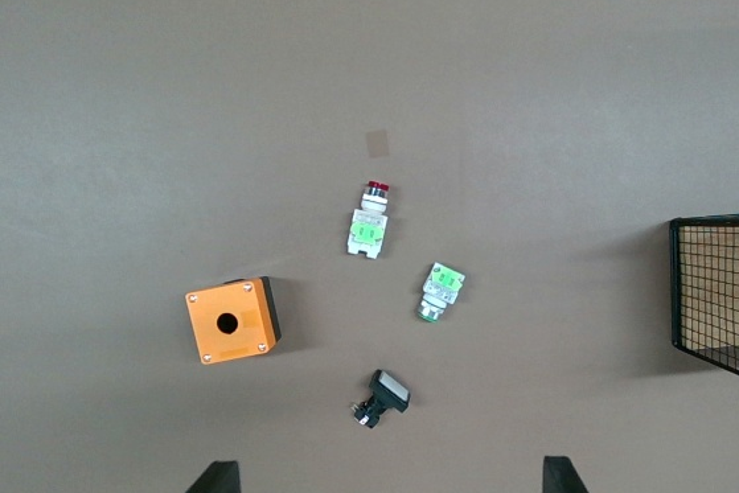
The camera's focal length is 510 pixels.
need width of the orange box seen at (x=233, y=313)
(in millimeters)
To fit around the orange box seen at (x=233, y=313), the fingers should spread 82 millimeters.

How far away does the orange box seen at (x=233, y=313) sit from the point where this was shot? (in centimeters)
The range from the camera to the orange box seen at (x=233, y=313) is 52.8 centimeters.

